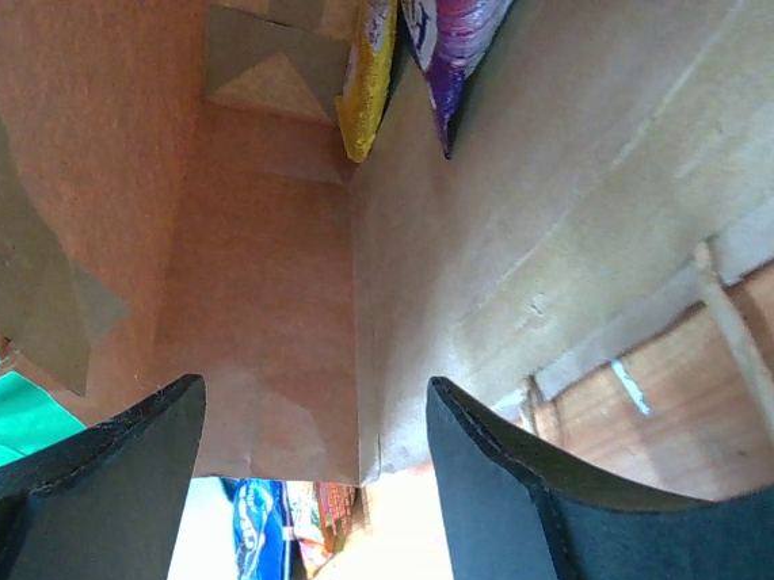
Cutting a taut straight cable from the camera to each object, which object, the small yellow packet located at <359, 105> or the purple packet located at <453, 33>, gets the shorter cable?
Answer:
the purple packet
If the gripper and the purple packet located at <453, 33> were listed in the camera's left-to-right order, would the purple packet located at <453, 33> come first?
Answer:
no
